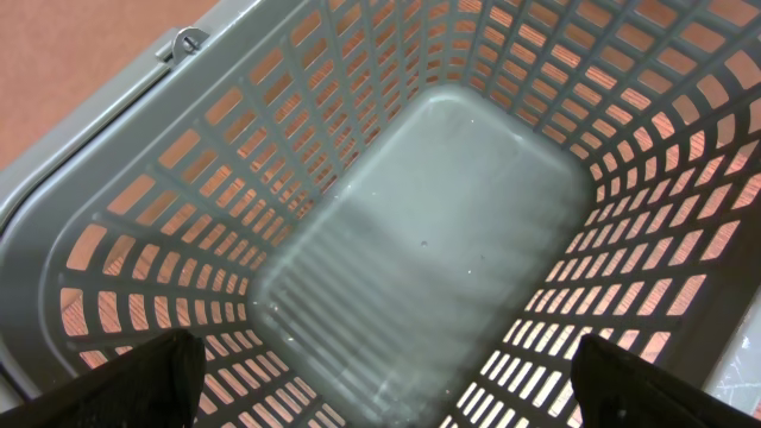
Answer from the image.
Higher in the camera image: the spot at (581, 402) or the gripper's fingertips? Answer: The gripper's fingertips are higher in the camera image.
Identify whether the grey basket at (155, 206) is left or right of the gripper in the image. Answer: In the photo, the grey basket is found to the left of the gripper.
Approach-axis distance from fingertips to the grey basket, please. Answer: Along where the gripper points, the separation between its tips and the grey basket is 4.4in.
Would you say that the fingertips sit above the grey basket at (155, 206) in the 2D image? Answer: No.
